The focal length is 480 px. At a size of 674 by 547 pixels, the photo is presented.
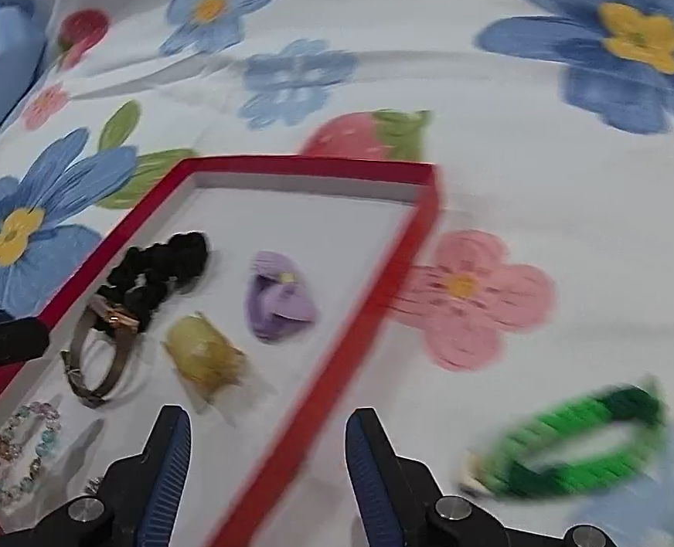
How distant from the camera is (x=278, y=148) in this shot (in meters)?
0.364

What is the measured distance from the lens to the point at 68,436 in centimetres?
22.9

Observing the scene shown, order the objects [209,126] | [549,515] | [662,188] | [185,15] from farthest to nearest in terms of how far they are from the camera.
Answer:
[185,15] > [209,126] > [662,188] > [549,515]

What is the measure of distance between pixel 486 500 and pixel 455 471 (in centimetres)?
1.8

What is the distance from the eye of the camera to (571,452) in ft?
0.542

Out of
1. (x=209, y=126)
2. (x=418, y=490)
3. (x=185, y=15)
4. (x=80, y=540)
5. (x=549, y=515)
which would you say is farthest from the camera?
(x=185, y=15)

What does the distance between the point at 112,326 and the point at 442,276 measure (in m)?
0.182

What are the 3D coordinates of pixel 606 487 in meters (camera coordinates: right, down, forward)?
(0.109, 0.080, 0.151)

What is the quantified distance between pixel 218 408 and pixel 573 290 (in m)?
0.182

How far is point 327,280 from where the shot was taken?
258mm

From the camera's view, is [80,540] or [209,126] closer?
[80,540]

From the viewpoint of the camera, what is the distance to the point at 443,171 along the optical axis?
0.282 m

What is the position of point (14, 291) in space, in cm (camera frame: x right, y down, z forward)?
(-26.5, 1.3, 32.8)

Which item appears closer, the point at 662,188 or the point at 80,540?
the point at 80,540

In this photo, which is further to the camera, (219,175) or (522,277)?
(219,175)

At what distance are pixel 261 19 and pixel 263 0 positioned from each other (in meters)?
0.026

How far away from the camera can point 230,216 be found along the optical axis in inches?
12.80

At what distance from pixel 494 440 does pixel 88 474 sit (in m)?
0.200

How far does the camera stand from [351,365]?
0.207 m

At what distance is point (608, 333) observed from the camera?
19.2cm

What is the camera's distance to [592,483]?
0.148 meters

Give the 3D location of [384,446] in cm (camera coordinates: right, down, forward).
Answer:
(1.1, 3.8, 10.1)

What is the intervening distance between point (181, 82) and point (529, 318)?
0.405m
